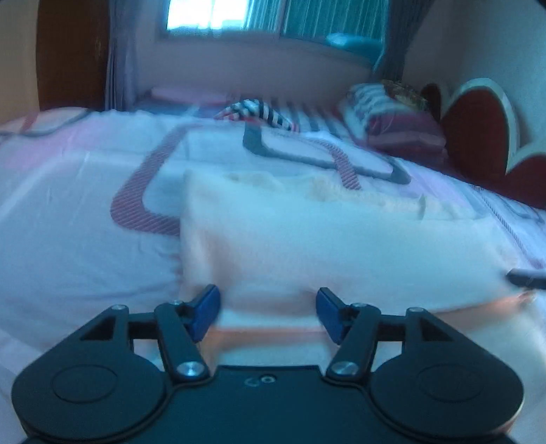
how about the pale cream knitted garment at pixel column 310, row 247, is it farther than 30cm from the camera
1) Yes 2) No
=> 2)
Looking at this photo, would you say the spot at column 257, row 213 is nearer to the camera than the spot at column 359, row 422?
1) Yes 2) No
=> 2)
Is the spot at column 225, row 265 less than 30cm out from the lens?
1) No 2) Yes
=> 2)
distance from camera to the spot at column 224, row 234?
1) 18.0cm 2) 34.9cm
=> 1)
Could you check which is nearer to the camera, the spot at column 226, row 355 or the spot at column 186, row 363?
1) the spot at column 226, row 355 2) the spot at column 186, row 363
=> 2)
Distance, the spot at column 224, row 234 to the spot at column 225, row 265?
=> 2.5cm
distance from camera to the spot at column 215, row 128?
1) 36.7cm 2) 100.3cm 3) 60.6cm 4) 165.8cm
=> 1)
